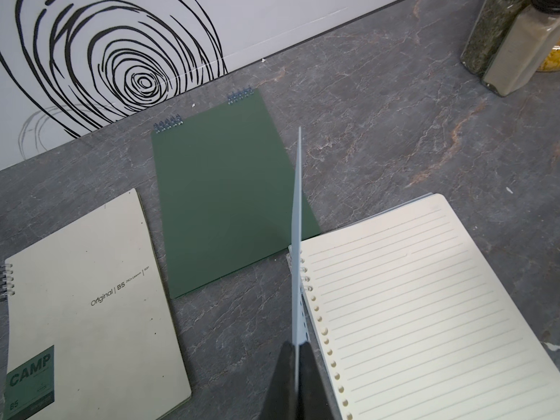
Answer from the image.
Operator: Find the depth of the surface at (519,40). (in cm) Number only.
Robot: 26.7
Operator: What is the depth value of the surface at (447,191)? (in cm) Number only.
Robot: 27.3
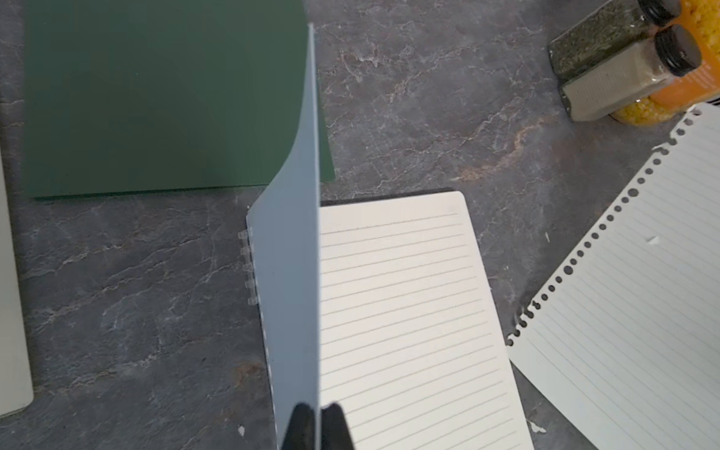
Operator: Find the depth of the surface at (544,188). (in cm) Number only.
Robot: 41.2
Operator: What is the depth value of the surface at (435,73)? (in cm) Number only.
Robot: 37.5
